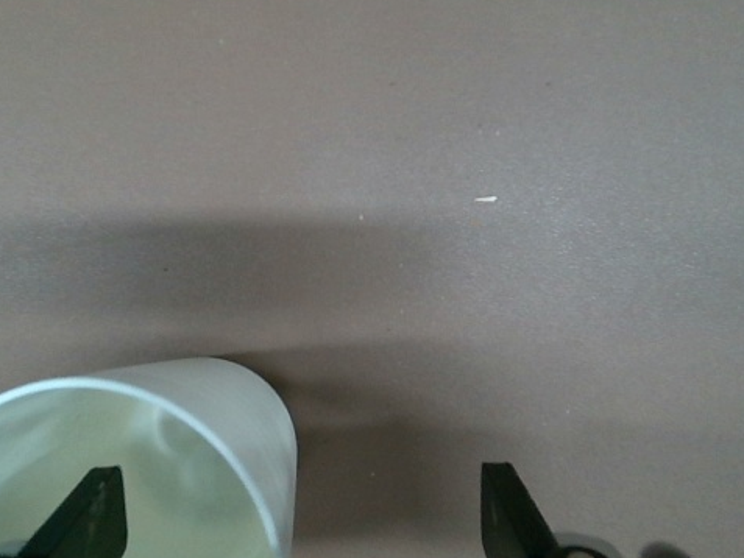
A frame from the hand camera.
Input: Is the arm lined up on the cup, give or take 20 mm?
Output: no
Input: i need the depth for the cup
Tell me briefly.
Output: Roughly 192 mm.
